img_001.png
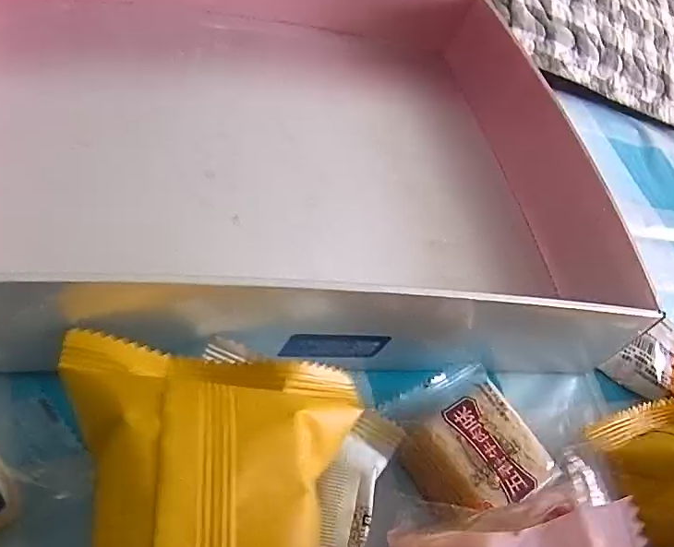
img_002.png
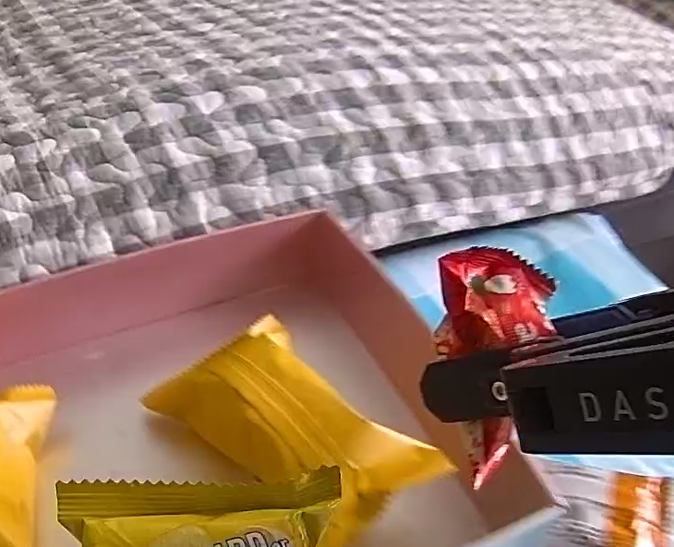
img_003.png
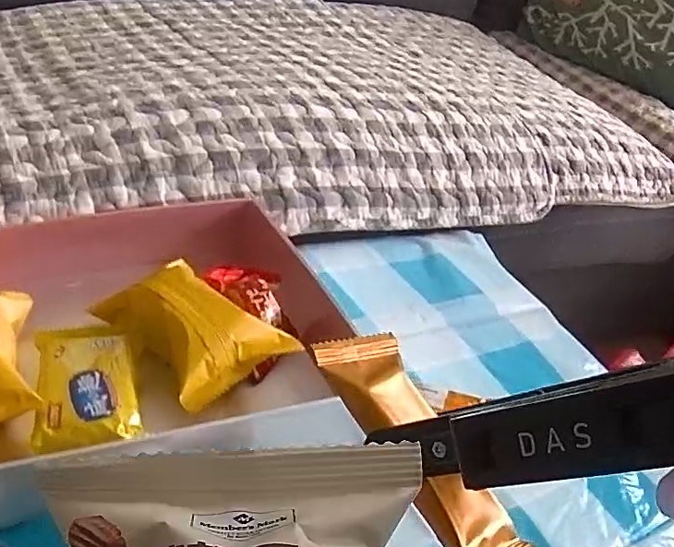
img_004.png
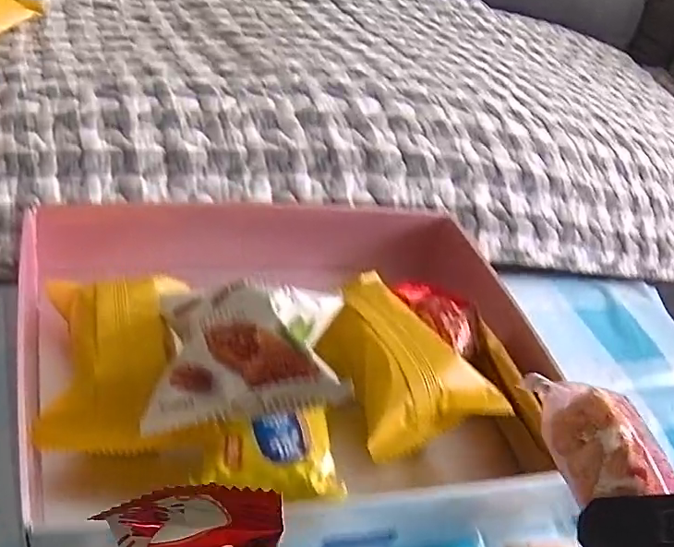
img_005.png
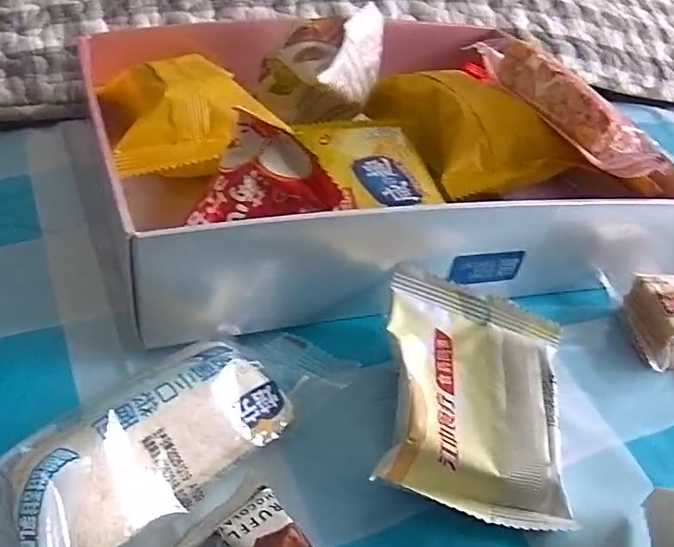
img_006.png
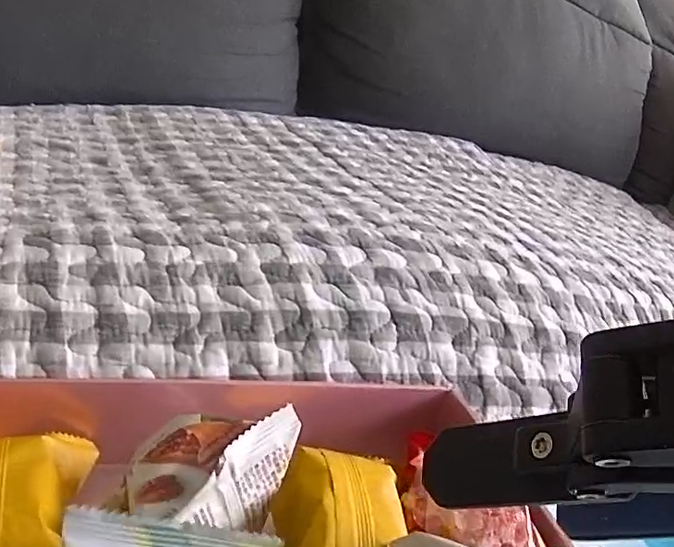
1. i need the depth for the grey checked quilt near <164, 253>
35.7 cm
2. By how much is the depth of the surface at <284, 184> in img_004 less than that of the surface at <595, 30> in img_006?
56.9 cm
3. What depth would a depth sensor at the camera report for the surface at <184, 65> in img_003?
62.6 cm
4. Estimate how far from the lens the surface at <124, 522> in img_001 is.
10.8 cm
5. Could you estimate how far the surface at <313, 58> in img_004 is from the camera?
52.3 cm
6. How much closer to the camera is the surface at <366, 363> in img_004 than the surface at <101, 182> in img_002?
4.7 cm
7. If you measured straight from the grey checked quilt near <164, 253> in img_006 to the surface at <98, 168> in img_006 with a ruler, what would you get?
20.5 cm
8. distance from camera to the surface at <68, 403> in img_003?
32.1 cm
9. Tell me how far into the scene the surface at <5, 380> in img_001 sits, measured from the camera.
17.6 cm
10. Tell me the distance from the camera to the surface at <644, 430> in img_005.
22.5 cm
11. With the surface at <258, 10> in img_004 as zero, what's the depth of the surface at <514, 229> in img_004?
-16.7 cm
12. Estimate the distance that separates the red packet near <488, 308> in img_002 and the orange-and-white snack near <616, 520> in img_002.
14.0 cm
